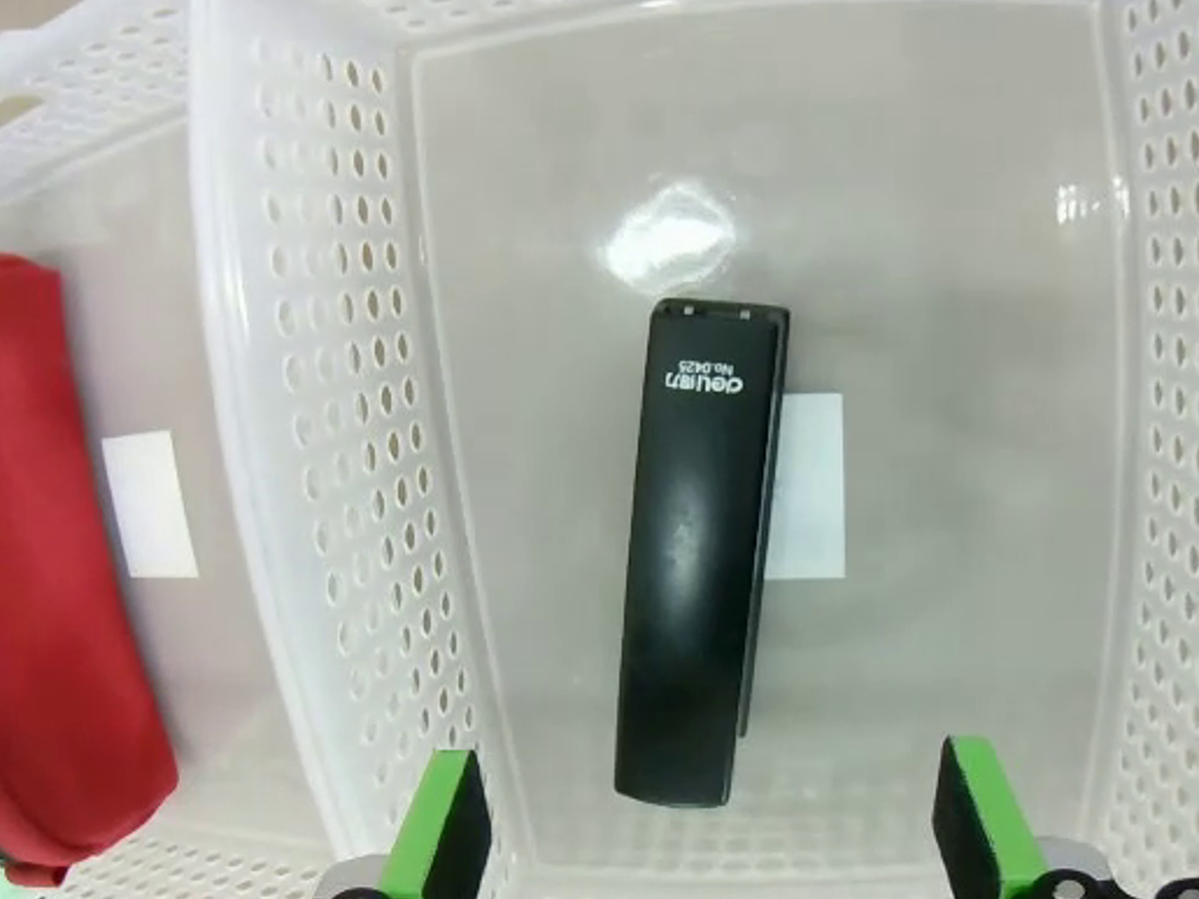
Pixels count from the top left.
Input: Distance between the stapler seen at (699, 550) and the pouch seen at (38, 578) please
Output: 0.216 m
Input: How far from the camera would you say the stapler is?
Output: 0.182 m
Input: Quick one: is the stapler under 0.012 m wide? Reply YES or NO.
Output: NO
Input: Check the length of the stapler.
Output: 0.115 m
